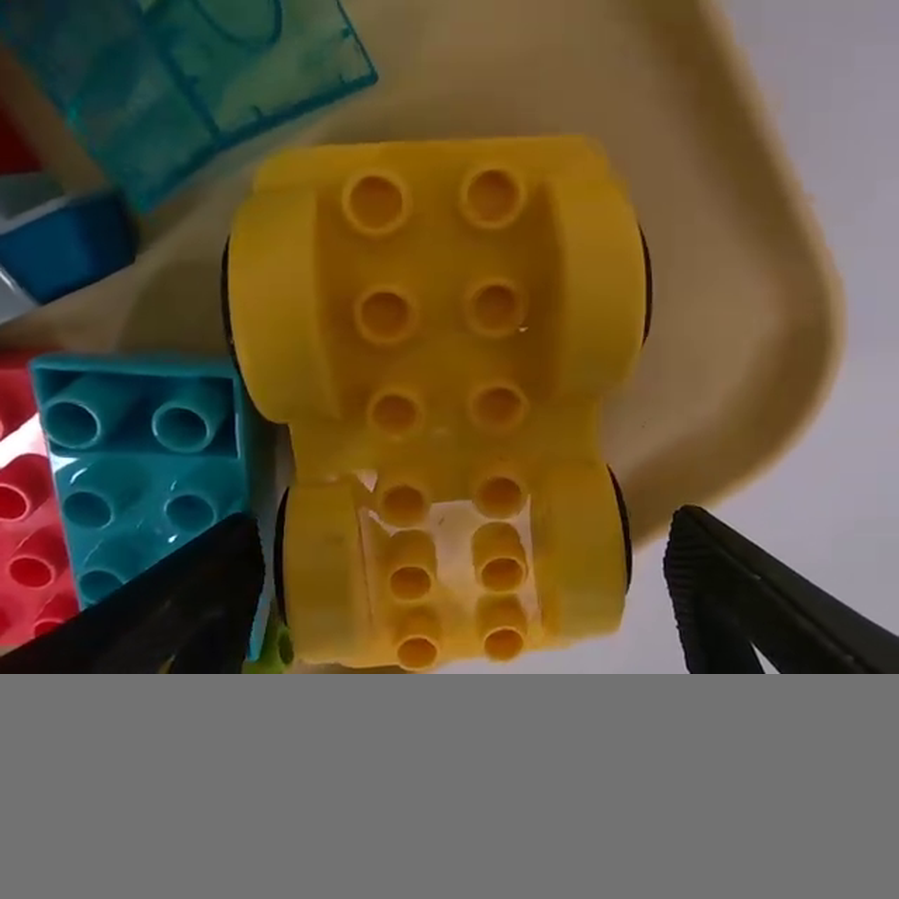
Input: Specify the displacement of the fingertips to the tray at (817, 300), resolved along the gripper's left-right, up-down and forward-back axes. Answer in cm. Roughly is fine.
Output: 7 cm to the right, 4 cm up, 2 cm forward.
